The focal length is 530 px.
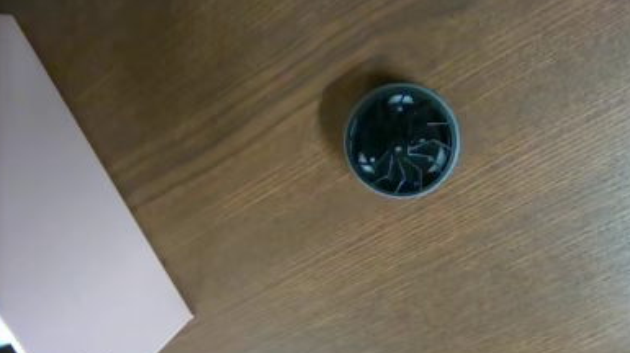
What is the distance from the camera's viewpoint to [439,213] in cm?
26.4

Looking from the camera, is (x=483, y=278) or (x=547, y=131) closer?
(x=547, y=131)

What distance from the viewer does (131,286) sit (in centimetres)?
28.0

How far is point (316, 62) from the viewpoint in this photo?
0.262 metres

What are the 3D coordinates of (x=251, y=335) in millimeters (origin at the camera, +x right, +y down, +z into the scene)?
(-36, 92, 307)

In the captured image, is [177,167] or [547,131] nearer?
[547,131]

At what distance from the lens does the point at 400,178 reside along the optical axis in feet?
0.794

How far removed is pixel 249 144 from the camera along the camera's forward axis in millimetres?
280

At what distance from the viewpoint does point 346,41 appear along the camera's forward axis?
0.256m

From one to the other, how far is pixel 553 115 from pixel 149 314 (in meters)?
0.225

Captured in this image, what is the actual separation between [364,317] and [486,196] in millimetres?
94

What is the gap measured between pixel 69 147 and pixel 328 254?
0.471 feet

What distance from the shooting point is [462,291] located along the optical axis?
10.65 inches

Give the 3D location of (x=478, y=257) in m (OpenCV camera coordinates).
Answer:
(0.084, 0.042, 0.264)

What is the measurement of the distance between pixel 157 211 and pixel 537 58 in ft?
0.696

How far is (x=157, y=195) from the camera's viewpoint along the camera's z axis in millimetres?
299

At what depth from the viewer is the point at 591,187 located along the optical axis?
0.243 meters

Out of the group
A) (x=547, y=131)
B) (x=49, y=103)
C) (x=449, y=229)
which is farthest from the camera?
(x=49, y=103)

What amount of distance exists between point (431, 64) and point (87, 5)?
0.577 ft

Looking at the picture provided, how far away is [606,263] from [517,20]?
5.00 inches

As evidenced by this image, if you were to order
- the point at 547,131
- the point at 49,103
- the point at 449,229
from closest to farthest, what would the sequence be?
the point at 547,131 < the point at 449,229 < the point at 49,103

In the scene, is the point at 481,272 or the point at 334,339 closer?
the point at 481,272

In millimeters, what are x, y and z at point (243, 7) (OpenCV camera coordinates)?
(-34, -82, 264)
